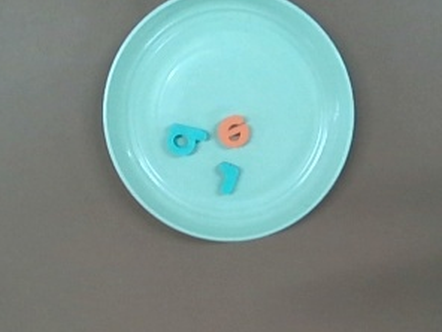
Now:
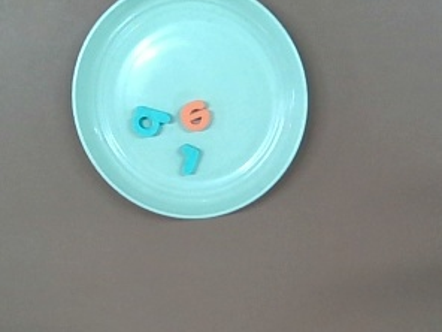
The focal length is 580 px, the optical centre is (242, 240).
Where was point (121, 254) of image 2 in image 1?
[157, 282]
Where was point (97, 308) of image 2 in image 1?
out of view
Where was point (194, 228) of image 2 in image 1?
[234, 250]
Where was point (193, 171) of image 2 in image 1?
[232, 190]
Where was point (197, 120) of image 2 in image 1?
[236, 136]
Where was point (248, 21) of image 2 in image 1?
[288, 29]
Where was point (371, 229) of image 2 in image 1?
[420, 243]
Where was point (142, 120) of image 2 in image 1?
[177, 138]
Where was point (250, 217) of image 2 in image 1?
[293, 236]
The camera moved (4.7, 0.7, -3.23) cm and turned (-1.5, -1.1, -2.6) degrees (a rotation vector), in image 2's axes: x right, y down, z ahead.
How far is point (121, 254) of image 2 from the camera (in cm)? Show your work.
Match in image 1: (157, 282)
Lens distortion: small
With the camera's turn undone = (157, 282) rotated by (1.5, 1.1, 2.6) degrees = (167, 263)
Disparity in x = 167 - 121 = 46 px
Pixels from centre = 167 - 242 = -75 px
Depth = (focal length × move right - pixels from centre × move ahead) / disparity = (580 × 4.7 - (-75) × (-3.23)) / 46 = (2726 - 242.25) / 46 = 2483.75 / 46 = 54.0 cm
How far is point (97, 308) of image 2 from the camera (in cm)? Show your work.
Match in image 1: out of view, so can't triangulate
Depth by eye ≈ 56.6 cm
